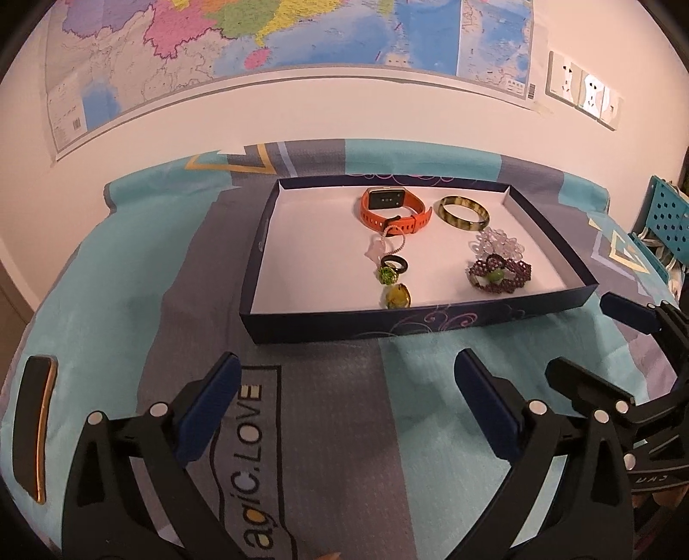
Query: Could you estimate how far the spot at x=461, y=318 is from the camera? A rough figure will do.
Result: About 6 in from the camera.
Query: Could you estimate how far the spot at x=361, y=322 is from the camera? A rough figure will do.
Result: About 6 in from the camera.
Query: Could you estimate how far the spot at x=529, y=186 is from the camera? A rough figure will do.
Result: About 15 in from the camera.
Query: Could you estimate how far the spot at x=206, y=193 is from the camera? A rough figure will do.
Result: About 13 in from the camera.
